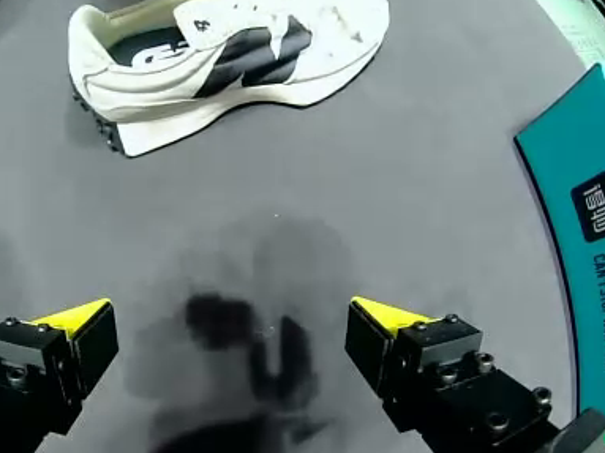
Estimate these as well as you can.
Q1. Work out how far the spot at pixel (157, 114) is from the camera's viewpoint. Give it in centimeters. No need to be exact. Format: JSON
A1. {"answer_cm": 22}

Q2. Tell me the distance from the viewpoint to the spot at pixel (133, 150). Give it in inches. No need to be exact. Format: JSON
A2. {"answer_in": 9}

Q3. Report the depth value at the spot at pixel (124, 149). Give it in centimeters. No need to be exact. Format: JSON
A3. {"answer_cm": 24}

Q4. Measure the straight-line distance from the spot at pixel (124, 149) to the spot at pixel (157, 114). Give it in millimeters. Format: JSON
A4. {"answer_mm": 44}

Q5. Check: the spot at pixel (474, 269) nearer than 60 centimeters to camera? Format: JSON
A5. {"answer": true}

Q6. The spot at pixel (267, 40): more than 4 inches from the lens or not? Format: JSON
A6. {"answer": true}

